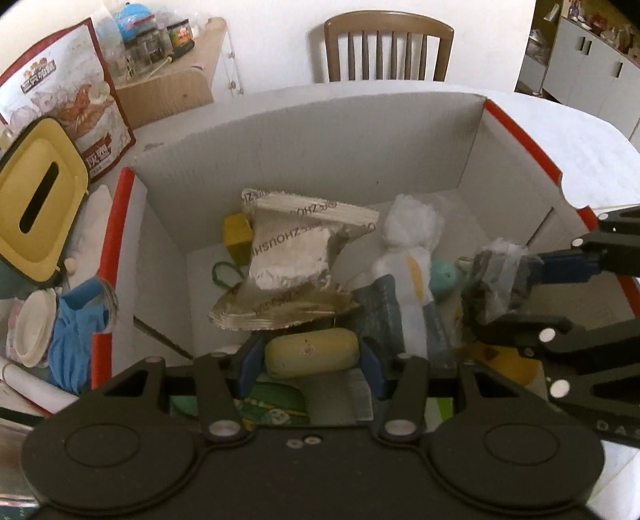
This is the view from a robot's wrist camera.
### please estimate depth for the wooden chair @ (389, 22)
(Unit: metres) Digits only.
0.665

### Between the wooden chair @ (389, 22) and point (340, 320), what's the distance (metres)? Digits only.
0.974

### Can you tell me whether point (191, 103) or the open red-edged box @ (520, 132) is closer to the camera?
open red-edged box @ (520, 132)

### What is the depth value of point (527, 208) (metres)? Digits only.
0.175

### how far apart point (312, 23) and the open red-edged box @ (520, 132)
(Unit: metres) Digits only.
0.947

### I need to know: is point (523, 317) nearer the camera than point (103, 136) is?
Yes.

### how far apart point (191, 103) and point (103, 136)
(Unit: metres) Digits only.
0.159

